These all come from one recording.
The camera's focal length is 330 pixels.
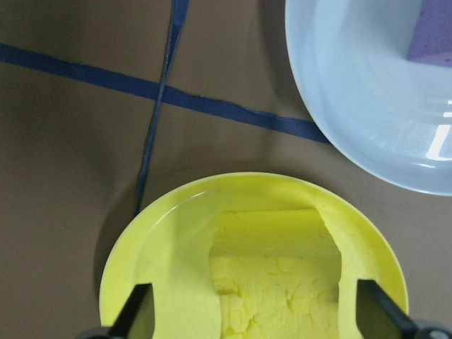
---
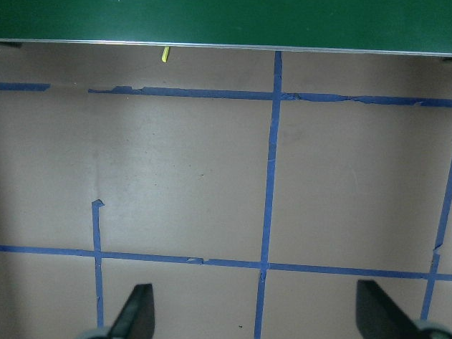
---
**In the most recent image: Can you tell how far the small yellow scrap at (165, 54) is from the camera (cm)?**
From where the picture was taken, the small yellow scrap at (165, 54) is about 42.3 cm away.

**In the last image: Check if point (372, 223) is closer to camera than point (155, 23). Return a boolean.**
false

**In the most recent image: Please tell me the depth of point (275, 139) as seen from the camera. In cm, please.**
From where the picture was taken, point (275, 139) is about 44.3 cm away.

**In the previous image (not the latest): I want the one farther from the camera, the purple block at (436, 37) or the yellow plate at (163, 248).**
Of the purple block at (436, 37) and the yellow plate at (163, 248), the one sitting further away is the yellow plate.

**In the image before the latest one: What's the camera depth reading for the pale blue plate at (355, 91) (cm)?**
Seen from the camera, the pale blue plate at (355, 91) lies at a depth of 18.6 cm.

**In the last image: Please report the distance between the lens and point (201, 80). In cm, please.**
The estimated depth of point (201, 80) from the camera is 43.4 cm.

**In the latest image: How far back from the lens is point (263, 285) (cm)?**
Point (263, 285) sits 49.0 cm from the camera.

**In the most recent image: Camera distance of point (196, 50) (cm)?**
The camera sees point (196, 50) at a depth of 42.6 cm.

